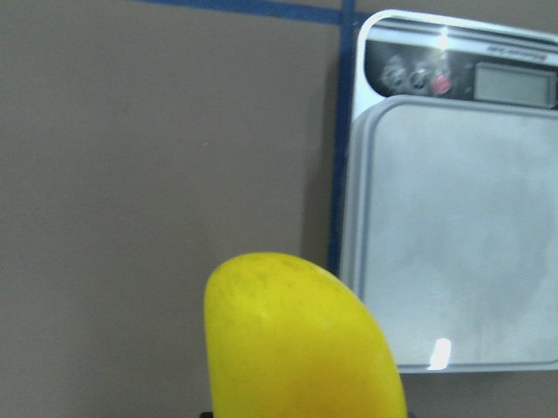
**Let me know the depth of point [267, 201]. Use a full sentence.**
Point [267, 201] has a depth from the camera of 244 mm.

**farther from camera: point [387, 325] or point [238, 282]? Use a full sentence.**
In this photo, of point [387, 325] and point [238, 282], the more distant one is point [387, 325].

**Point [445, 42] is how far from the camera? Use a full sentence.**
The z-distance from the camera to point [445, 42] is 241 mm.

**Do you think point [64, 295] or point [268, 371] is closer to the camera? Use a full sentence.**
Out of point [64, 295] and point [268, 371], closest to the camera is point [268, 371].

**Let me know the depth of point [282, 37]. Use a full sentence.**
Relative to the camera, point [282, 37] sits at a depth of 247 mm.

